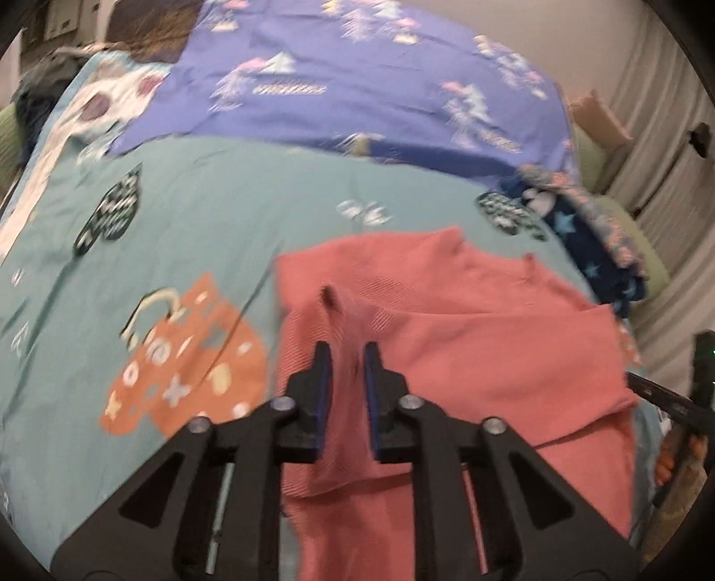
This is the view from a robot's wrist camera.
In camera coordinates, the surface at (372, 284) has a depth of 18.1 centimeters.
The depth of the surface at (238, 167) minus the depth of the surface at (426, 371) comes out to 13.0 centimeters.
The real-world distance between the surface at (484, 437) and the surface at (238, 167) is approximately 33.1 centimeters.
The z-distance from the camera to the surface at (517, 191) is 46.8 centimeters.
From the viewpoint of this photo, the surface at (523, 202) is 45.1 centimeters away.
